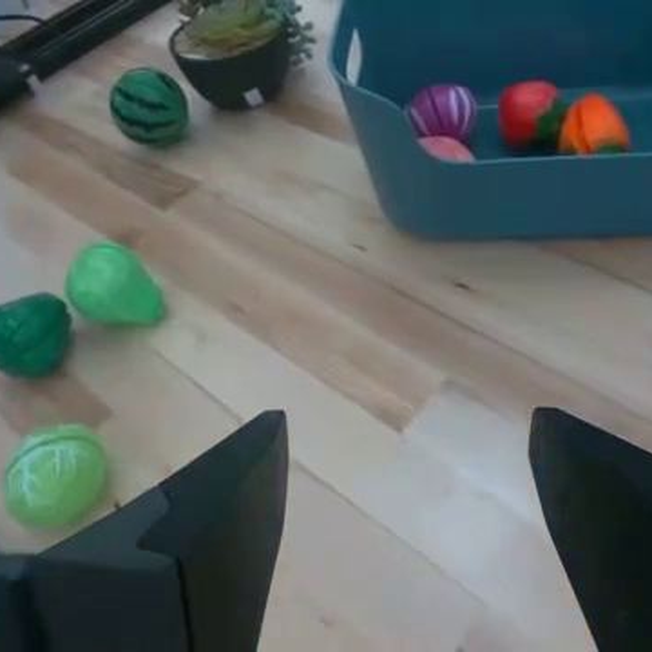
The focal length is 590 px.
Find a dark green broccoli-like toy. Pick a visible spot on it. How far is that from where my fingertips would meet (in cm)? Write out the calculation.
Where the fingertips would meet: at (411, 429), depth ≈ 10.9 cm
Dark green broccoli-like toy: at (24, 326), depth ≈ 34.7 cm
Forward = object depth − fingertip depth = 34.7 − 10.9 = 23.8 cm
Right of the fingertips ≈ -20.7 cm
Down from the fingertips ≈ -2.0 cm
Total distance = √(forward² + right² + down²) = √(23.8² + (-20.7)² + (-2.0)²) = 31.6 cm
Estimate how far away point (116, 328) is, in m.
0.388
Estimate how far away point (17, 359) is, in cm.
34.7
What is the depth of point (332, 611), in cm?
26.5
